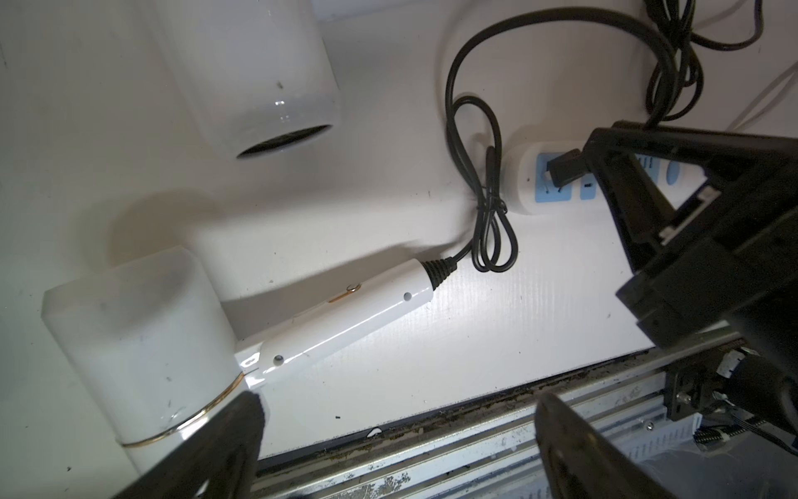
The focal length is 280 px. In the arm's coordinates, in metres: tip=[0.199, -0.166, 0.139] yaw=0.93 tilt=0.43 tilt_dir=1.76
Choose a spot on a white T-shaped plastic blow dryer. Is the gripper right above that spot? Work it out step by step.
White T-shaped plastic blow dryer: pixel (337, 320)
Spot straight below the gripper: (355, 308)
Offset right in the picture ≈ -0.012 m
Offset up in the picture ≈ -0.006 m
Picture right, in the arm's axes = (cos(yaw), sin(yaw)) = (cos(0.93), sin(0.93)) = (0.598, 0.802)
Picture up, in the arm's axes = (-sin(yaw), cos(yaw)) = (-0.802, 0.598)
Move = offset right × picture right + offset up × picture up = -0.012 × (0.598, 0.802) + (-0.006) × (-0.802, 0.598) = (-0.002, -0.013) m
Target = tip + move = (0.199, -0.166) + (-0.002, -0.013) = (0.197, -0.179) m
Length of the move = √((-0.002)² + (-0.013)²) = 0.013 m
Lined up (within 0.02 m)? 0.013 < 0.02, so yes
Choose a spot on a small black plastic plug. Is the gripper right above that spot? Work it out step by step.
Small black plastic plug: pixel (564, 169)
Spot straight below the gripper: (355, 308)
Offset right in the picture ≈ 0.150 m
Offset up in the picture ≈ 0.086 m
Picture right, in the arm's axes = (cos(yaw), sin(yaw)) = (cos(0.93), sin(0.93)) = (0.598, 0.802)
Picture up, in the arm's axes = (-sin(yaw), cos(yaw)) = (-0.802, 0.598)
Move = offset right × picture right + offset up × picture up = 0.150 × (0.598, 0.802) + 0.086 × (-0.802, 0.598) = (0.021, 0.172) m
Target = tip + move = (0.199, -0.166) + (0.021, 0.172) = (0.220, 0.006) m
Length of the move = √(0.021² + 0.172²) = 0.173 m
Lined up (within 0.02 m)? 0.173 ≥ 0.02, so no
